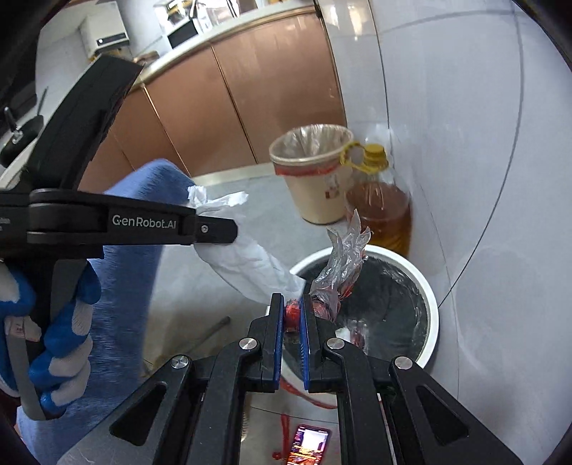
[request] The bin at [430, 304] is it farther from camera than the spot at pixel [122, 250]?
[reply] yes
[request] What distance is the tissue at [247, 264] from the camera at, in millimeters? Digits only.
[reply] 155
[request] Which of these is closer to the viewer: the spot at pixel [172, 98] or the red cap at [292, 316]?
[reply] red cap at [292, 316]
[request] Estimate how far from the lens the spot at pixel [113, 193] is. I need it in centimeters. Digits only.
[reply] 31.4
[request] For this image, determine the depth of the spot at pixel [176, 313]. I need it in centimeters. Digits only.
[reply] 68.6
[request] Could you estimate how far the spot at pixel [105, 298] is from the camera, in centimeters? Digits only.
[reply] 17.0
